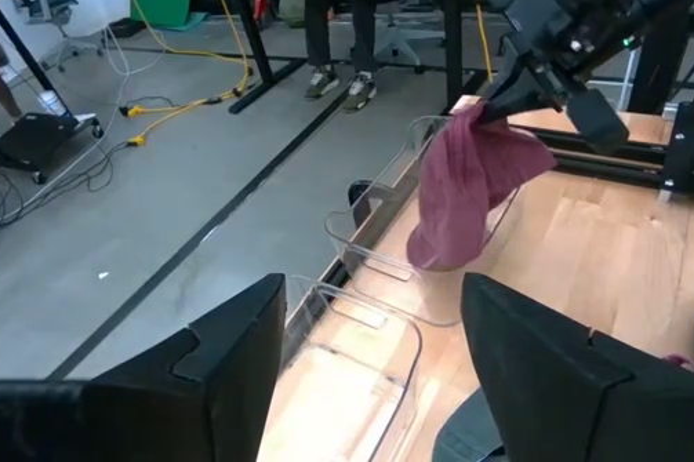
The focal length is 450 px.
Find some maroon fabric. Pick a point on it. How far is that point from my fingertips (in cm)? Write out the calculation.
Where the fingertips would meet: pixel (378, 296), depth ≈ 11.0 cm
Maroon fabric: pixel (484, 157), depth ≈ 45.1 cm
Forward = object depth - fingertip depth = 45.1 - 11.0 = 34.1 cm
Right of the fingertips ≈ 14.0 cm
Down from the fingertips ≈ -8.0 cm
Total distance = sqrt(forward^2 + right^2 + down^2) = sqrt(34.1^2 + 14.0^2 + (-8.0)^2) = 37.7 cm
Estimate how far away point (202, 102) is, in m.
3.357
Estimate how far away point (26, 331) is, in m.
1.910
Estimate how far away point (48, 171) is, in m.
2.991
